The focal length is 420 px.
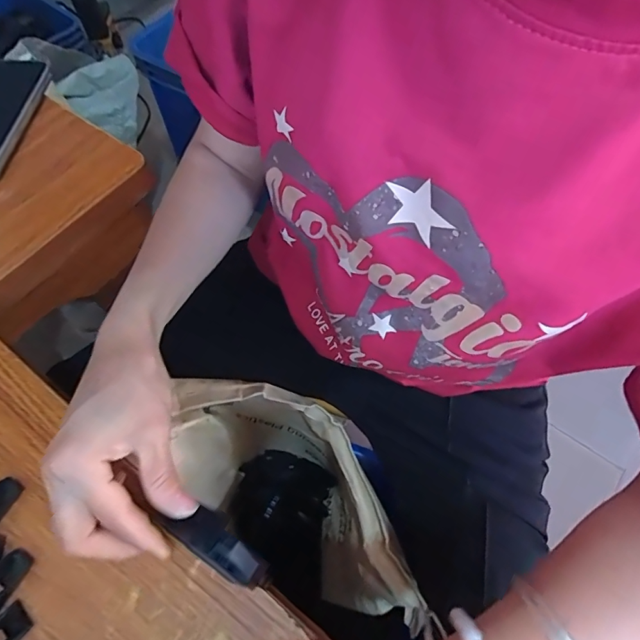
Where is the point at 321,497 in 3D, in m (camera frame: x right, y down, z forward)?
(0.002, 0.256, 0.617)

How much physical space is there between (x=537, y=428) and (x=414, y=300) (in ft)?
0.761

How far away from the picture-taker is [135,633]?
0.248 meters

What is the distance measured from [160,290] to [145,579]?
178 millimetres

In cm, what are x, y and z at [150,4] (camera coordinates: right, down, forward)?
(-66.4, -123.8, 163.6)

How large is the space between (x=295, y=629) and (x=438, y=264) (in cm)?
22.4

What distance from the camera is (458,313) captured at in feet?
0.862

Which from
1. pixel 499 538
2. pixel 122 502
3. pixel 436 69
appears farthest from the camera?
pixel 499 538

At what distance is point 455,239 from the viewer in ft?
0.690

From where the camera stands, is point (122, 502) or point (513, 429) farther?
point (513, 429)

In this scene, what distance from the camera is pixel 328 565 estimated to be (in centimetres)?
55.5

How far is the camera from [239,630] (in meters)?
0.248

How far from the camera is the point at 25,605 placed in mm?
252

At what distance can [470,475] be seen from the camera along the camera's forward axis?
1.286 feet

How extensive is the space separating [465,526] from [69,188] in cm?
48.1

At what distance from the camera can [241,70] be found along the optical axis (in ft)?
0.789

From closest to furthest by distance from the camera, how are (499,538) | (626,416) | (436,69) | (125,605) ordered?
(436,69), (125,605), (499,538), (626,416)

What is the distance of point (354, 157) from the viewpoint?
0.213 m

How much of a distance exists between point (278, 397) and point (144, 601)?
0.721ft

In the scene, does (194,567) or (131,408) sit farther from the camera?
(194,567)

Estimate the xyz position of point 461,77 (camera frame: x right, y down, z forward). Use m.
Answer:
(0.056, -0.096, 0.165)

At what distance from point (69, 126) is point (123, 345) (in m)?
0.317
